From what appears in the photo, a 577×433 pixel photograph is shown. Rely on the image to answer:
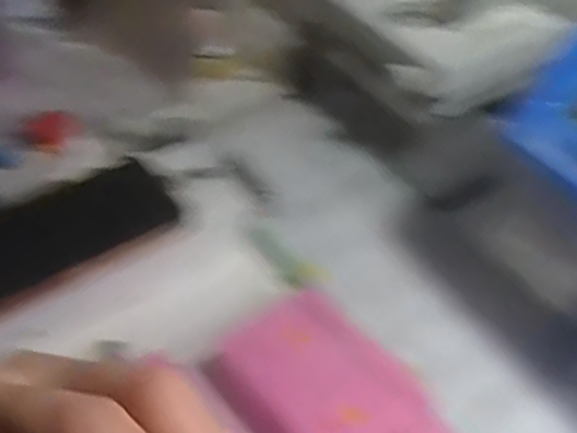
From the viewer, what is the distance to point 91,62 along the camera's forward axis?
1.981ft

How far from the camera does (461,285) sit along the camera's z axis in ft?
1.716

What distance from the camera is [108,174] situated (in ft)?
1.692

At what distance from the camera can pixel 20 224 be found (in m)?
0.472

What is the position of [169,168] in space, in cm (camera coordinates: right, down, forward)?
(-7.9, -3.2, 52.3)

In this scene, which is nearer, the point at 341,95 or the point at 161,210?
the point at 161,210

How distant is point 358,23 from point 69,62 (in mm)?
228

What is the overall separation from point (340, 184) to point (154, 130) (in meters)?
0.144

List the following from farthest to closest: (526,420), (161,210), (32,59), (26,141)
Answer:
(32,59) > (26,141) > (161,210) > (526,420)

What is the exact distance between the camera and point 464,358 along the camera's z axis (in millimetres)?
464

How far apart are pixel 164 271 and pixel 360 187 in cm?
17.6

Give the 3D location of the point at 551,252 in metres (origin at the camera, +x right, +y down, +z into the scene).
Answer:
(0.186, 0.025, 0.540)

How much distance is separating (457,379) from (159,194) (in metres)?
0.216

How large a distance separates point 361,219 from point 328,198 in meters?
0.029

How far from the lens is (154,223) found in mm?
477

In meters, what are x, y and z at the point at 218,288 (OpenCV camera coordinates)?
(-0.044, 0.045, 0.493)

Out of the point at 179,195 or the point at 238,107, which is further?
the point at 238,107

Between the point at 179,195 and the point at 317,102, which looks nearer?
the point at 179,195

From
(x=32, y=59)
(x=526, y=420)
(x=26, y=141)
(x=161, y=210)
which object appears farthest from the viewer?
(x=32, y=59)

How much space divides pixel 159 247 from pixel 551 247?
0.273 meters

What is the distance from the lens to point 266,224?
525 millimetres

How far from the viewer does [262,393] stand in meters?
0.411

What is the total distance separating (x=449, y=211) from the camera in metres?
0.572
